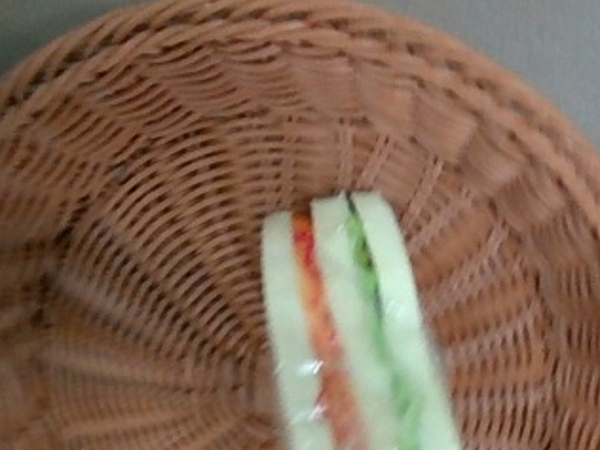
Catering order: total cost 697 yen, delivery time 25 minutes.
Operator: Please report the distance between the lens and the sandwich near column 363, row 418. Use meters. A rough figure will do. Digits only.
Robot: 0.21
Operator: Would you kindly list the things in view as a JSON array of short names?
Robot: ["sandwich", "wicker basket", "grey surface"]
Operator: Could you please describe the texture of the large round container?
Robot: It has a woven texture, with thin brown strands and a braided-looking rim.
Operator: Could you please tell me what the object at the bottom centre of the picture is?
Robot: A wrapped sandwich
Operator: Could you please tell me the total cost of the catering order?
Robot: 697 yen
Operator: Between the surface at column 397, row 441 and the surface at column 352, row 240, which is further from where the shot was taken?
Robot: surface at column 352, row 240
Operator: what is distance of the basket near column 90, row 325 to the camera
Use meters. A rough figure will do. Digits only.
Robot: 0.31
